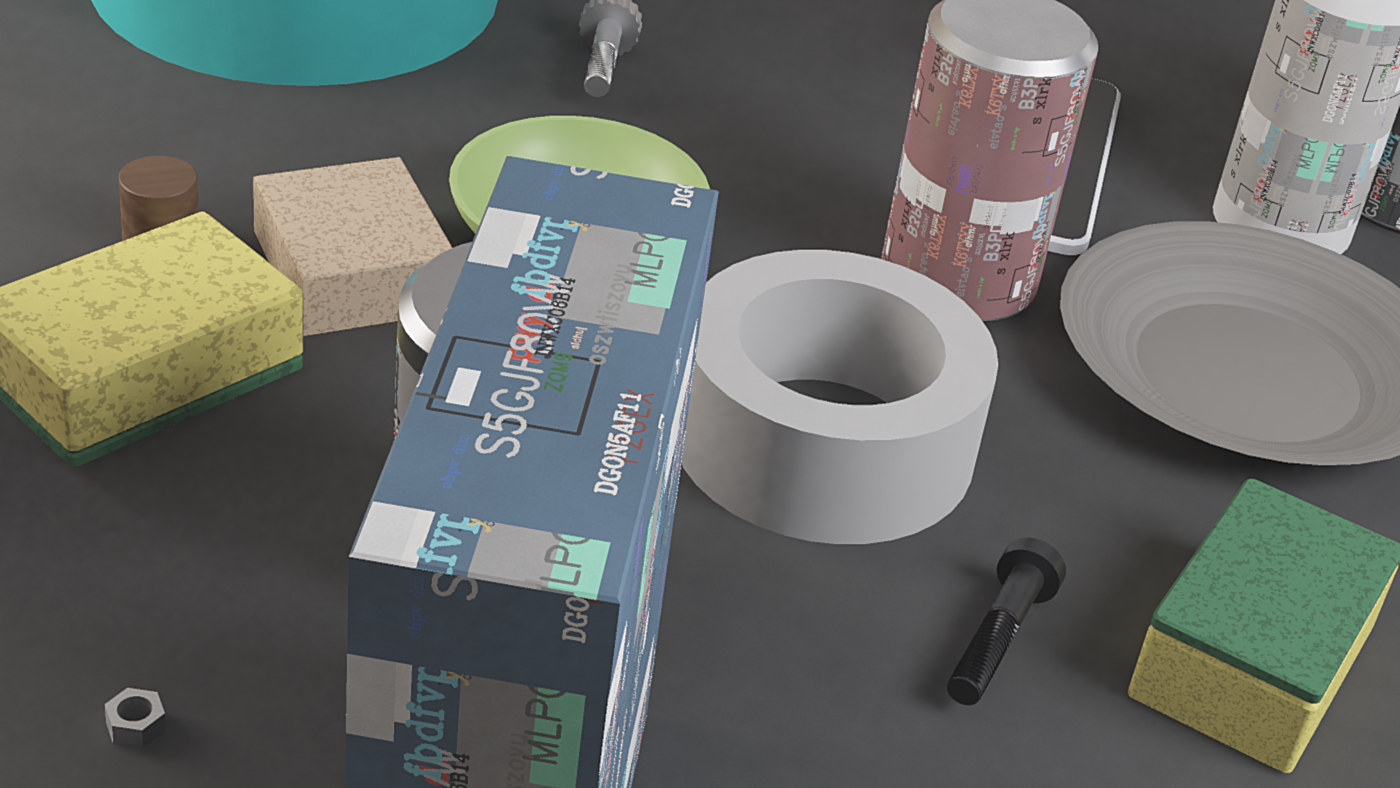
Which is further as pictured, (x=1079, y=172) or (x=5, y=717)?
(x=1079, y=172)

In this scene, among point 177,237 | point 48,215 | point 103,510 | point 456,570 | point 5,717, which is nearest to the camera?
point 456,570

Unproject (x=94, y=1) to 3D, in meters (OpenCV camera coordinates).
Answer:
(-0.281, -0.182, 1.012)

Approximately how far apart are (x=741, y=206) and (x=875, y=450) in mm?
220

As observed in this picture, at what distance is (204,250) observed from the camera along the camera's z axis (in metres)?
0.810

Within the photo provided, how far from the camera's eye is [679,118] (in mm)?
993

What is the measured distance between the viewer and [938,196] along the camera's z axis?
0.858 m

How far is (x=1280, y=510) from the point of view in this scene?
2.481 ft

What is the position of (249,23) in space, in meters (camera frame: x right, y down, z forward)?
(-0.198, -0.162, 0.958)

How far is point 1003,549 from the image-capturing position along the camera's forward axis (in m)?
0.784

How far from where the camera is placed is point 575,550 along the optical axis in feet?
1.511

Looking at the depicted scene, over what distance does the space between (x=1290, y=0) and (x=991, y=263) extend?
17.2 cm

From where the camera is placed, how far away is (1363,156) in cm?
92.8

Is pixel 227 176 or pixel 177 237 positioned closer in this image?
pixel 177 237

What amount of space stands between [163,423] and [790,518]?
227mm

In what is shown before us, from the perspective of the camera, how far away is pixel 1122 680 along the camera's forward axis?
29.04 inches

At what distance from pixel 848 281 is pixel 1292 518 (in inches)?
7.25
